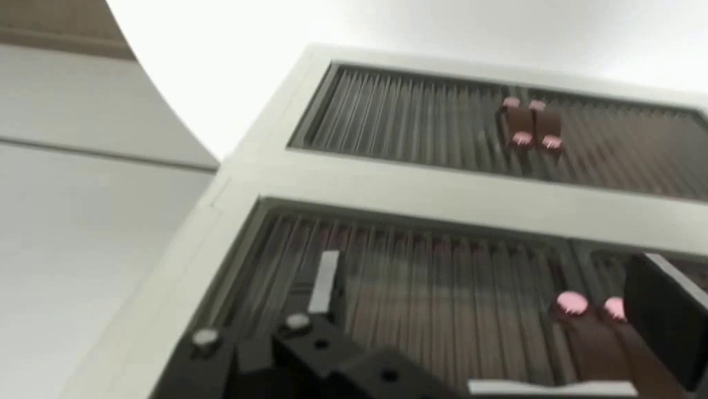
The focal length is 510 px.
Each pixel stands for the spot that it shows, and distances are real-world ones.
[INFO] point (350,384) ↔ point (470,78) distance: 50.6cm
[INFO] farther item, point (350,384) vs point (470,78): point (470,78)
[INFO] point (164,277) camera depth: 28.1cm
